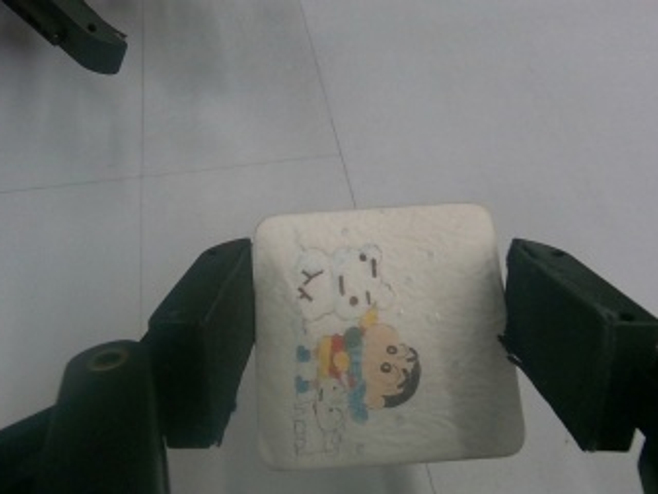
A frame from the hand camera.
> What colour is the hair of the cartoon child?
Black
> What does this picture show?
A dark gripper is holding a whitish square object with a cartoon print above a pale floor.
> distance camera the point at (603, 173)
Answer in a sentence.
The depth is 21.7 centimetres.
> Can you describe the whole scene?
Two dark gripper fingers are on either side of an off-white, rounded square object printed with a cartoon child and white animal-like figures. Below is a pale grey floor with thin lines dividing it into sections. Part of another dark object is visible in the top left corner.
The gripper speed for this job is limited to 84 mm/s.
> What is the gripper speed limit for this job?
The gripper speed limit is 84 mm/s.
